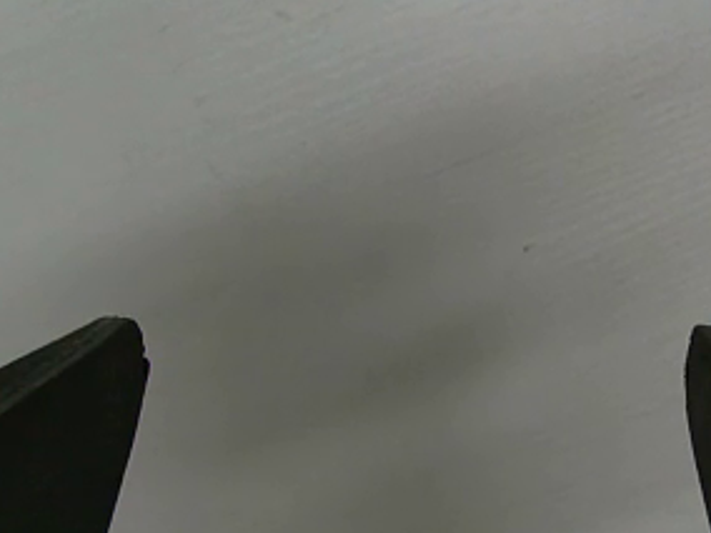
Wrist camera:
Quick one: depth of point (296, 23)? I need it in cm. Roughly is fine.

approximately 24 cm

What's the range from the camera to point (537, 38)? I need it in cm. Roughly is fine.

approximately 24 cm

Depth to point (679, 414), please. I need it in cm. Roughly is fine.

approximately 28 cm

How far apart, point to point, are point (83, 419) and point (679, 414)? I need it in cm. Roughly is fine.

approximately 19 cm

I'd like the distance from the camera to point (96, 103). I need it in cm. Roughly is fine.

approximately 25 cm

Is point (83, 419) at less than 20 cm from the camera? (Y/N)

Y

